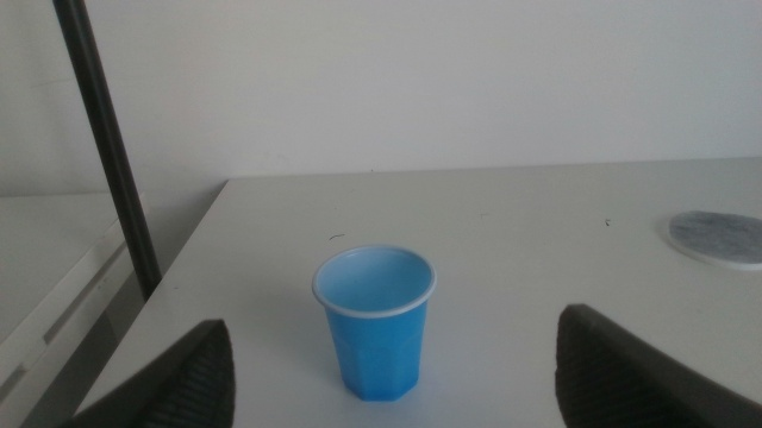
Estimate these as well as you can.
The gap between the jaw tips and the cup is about 23 cm.
